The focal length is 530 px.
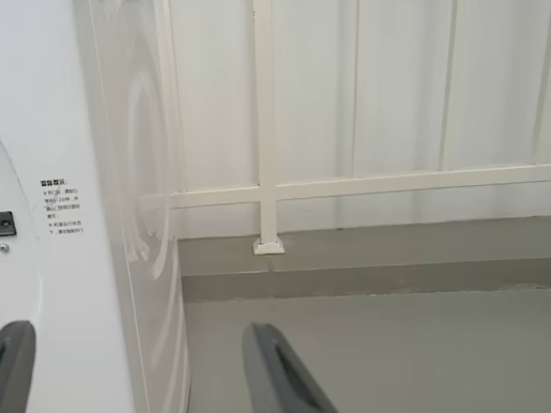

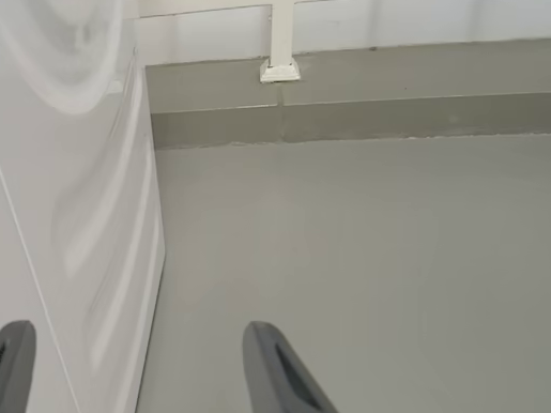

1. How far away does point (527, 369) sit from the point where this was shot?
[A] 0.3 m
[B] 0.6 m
[B]
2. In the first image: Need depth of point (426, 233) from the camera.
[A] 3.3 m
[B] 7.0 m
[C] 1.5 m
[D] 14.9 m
[C]
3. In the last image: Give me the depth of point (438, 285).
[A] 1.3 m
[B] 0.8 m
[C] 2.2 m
[B]
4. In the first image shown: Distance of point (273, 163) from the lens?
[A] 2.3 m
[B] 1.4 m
[B]
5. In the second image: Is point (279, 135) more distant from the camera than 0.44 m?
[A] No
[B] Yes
[B]
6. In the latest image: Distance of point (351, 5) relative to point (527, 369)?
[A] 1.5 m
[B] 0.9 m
[B]
